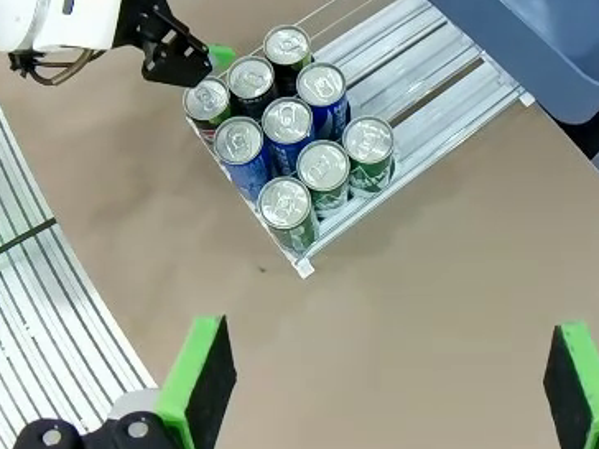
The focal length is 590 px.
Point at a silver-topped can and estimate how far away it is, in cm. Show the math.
Pixel: (283, 204)
Opposite edges: (269, 228), (311, 204)
Apparent size = sqrt((311 - 269)^2 + (228 - 204)^2) = 48 px
Actual size: about 4.6 cm
Distance = focal length * actual size / apparent size = 590 * 4.6 / 48 = 56.5 cm
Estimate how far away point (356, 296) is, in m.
0.68
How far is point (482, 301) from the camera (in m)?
0.68
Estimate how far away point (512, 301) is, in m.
0.68
